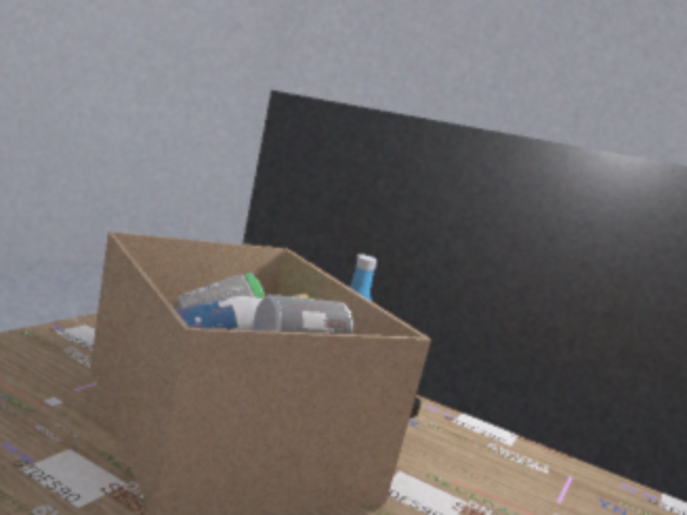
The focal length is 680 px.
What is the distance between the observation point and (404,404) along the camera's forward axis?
2.683 ft

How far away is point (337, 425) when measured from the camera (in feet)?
2.550

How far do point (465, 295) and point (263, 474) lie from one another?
79.7cm

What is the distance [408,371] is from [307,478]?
6.72 inches

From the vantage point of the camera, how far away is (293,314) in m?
0.831

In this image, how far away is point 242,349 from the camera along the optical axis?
2.260 feet

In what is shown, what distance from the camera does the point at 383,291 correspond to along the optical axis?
1.529 m

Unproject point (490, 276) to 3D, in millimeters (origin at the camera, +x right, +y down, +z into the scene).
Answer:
(292, 42, 1425)

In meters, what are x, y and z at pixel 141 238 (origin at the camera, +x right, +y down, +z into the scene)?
(-0.304, -0.027, 1.006)

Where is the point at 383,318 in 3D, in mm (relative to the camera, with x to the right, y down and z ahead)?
(50, 80, 882)

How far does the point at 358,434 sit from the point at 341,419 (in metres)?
0.034

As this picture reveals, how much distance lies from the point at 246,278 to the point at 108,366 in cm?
23.7

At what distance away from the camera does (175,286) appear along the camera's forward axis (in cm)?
105.4

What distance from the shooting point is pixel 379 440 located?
81.5cm

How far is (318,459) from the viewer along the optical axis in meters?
0.778

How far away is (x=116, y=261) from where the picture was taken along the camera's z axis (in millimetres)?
922
